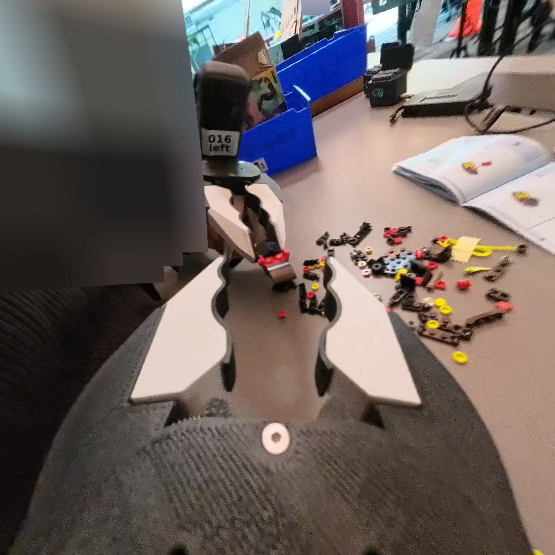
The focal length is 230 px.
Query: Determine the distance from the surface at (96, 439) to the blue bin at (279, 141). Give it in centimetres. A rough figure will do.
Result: 53
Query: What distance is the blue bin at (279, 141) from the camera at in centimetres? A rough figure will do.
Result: 48
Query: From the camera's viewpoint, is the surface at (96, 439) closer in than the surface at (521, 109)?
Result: Yes.
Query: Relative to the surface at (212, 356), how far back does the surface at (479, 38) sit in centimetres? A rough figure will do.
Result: 162
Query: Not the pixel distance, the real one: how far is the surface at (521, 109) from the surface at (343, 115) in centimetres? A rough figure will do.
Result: 37
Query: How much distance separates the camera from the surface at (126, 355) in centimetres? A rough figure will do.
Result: 7
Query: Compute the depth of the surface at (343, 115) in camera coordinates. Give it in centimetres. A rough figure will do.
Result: 61
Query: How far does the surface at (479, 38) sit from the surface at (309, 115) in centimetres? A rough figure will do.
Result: 236
